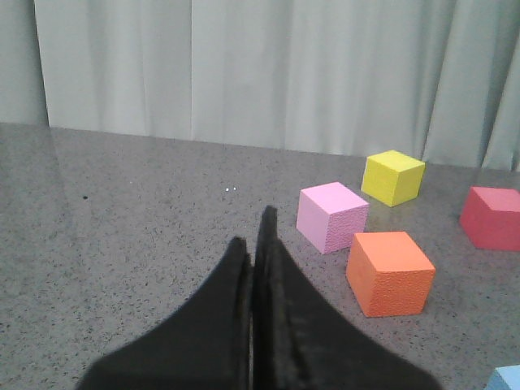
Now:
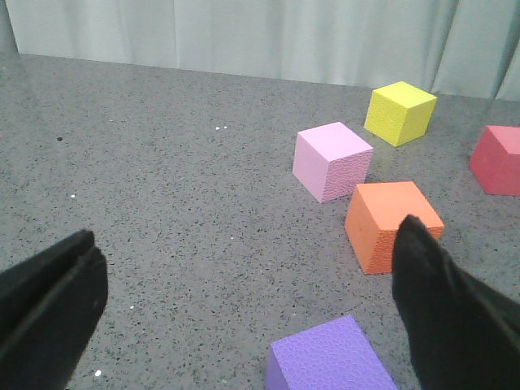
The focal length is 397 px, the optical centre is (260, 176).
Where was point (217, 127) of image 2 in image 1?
[227, 189]
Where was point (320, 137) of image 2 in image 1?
[321, 194]
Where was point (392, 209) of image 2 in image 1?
[388, 253]
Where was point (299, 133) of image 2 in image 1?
[301, 191]
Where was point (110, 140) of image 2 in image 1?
[130, 198]
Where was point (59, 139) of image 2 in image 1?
[85, 197]
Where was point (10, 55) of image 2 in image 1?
[42, 128]
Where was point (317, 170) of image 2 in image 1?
[318, 222]
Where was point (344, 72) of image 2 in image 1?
[341, 144]
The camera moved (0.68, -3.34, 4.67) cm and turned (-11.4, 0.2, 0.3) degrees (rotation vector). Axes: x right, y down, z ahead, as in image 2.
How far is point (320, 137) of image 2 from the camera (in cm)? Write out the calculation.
Match in image 1: (321, 194)
Lens distortion: small
Without the rotation = (321, 194) rotated by (11.4, -0.2, -0.3) degrees = (320, 114)
Parallax in y = 114 - 137 = -23 px
Pixels from centre = 114 - 176 = -62 px
Depth = (focal length · move down - pixels from centre · move ahead) / parallax = (397 · (-3.34) - (-62) · 4.67) / (-23) = (-1325.98 - (-289.54)) / (-23) = -1036.44 / (-23) = 45.1 cm
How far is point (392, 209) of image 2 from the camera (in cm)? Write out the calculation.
Match in image 1: (388, 253)
Lens distortion: small
Without the rotation = (388, 253) rotated by (11.4, -0.2, -0.3) degrees = (384, 172)
Parallax in y = 172 - 209 = -37 px
Pixels from centre = 172 - 176 = -4 px
Depth = (focal length · move down - pixels from centre · move ahead) / parallax = (397 · (-3.34) - (-4) · 4.67) / (-37) = (-1325.98 - (-18.68)) / (-37) = -1307.3 / (-37) = 35.3 cm
